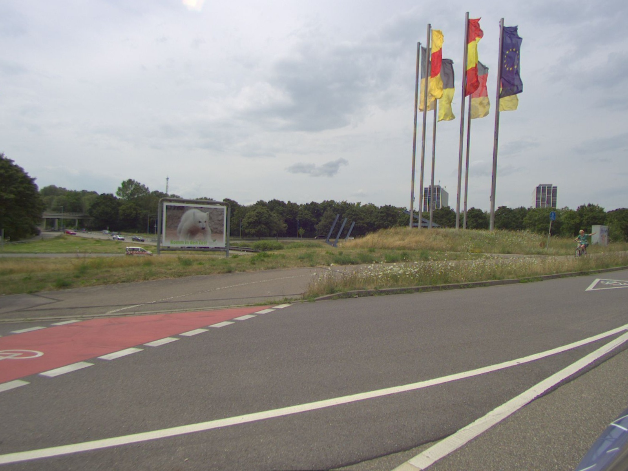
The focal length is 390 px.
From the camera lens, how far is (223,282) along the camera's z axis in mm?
11834

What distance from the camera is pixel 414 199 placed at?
40256mm

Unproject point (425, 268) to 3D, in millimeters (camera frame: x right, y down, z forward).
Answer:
(3519, 1011, 12389)

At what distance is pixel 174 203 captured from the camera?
152ft

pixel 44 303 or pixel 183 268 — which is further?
pixel 183 268

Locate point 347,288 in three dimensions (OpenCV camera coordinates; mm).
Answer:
(888, 1345, 10281)

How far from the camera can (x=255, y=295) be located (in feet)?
33.5

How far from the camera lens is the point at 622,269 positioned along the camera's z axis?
17125 millimetres

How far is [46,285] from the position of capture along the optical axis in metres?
10.6

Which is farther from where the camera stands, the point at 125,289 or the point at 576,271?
the point at 576,271

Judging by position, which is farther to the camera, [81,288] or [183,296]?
[81,288]

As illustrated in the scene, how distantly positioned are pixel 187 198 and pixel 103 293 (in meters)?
38.5

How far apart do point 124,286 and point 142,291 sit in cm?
105

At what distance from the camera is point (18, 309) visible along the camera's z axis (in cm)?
841

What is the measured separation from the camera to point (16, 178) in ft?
164

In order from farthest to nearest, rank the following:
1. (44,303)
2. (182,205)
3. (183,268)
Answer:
(182,205) > (183,268) > (44,303)

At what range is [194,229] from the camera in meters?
47.4

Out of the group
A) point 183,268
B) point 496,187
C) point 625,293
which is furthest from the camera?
point 496,187

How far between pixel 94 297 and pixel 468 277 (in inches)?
425

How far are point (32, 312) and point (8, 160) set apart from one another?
54.9 metres

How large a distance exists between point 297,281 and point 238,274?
7.27 feet

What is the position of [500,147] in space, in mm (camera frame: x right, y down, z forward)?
(18295, -8345, 38418)

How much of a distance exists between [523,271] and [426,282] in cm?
493
